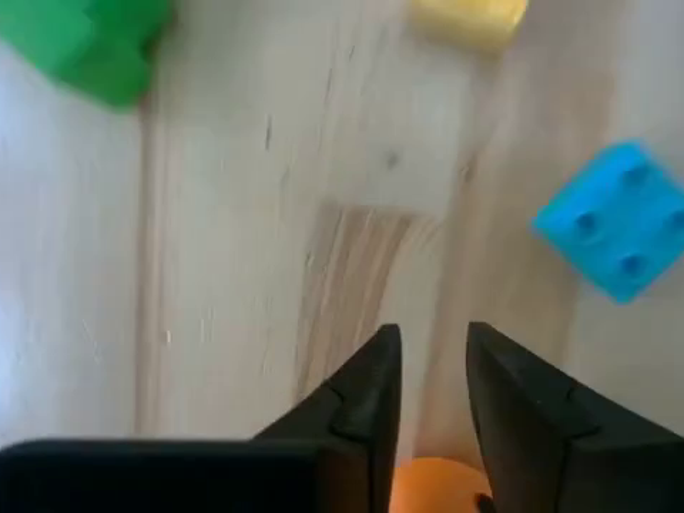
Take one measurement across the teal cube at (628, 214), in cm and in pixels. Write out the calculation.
Physical size ≈ 3.4 cm
Endpoints: (575, 268), (670, 173)
Size in the image = √((670 - 575)² + (268 - 173)²) = 134 px
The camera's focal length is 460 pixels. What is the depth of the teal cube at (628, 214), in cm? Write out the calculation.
Distance from the camera = focal length × physical size / size in the image = 460 × 3.4 / 134 = 11.7 cm
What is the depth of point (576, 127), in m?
0.139
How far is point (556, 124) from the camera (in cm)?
13.9
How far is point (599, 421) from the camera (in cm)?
6.2
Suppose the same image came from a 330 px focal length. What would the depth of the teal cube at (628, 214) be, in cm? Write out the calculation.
Distance from the camera = focal length × physical size / size in the image = 330 × 3.4 / 134 = 8.4 cm
